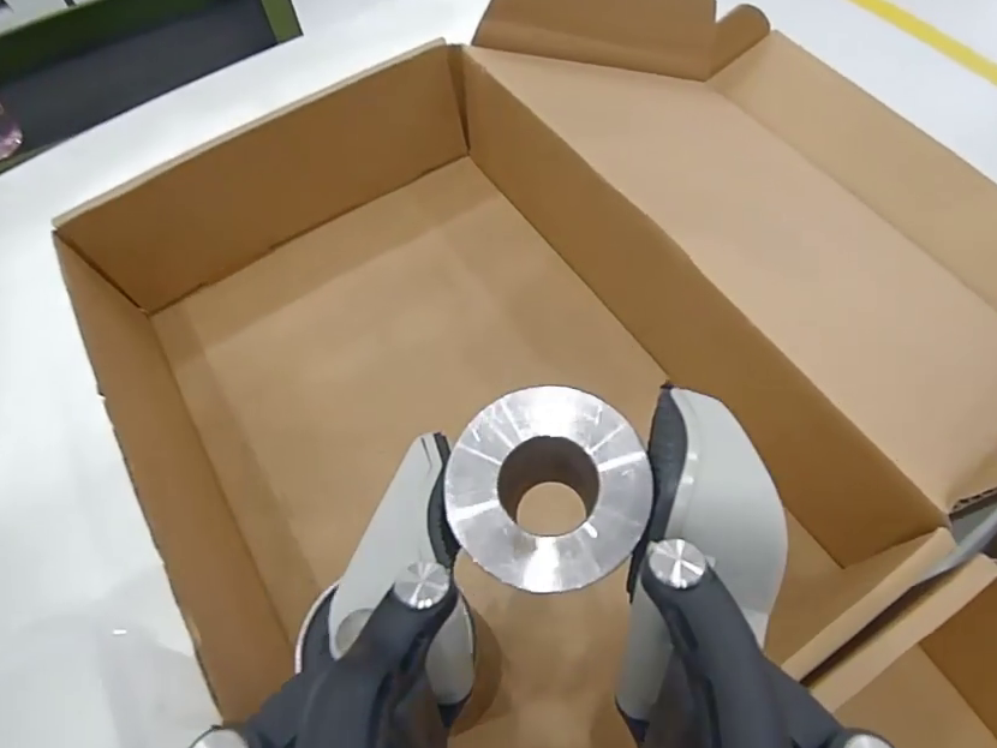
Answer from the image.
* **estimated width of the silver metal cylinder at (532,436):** 0.038 metres
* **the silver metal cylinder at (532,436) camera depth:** 0.110 metres
